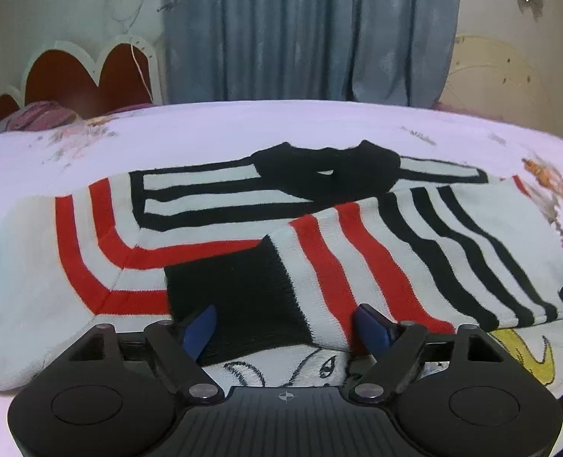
By my estimate, point [71, 82] is 1102 millimeters from the camera.
The camera depth at point [349, 40] is 1102 millimeters.
A string stretched from point [387, 112] to point [349, 40] would measure 1033 millimeters.
The distance between the lens and point [125, 300] is 139 millimeters.
The camera sees point [472, 186] at a depth of 227 millimeters.
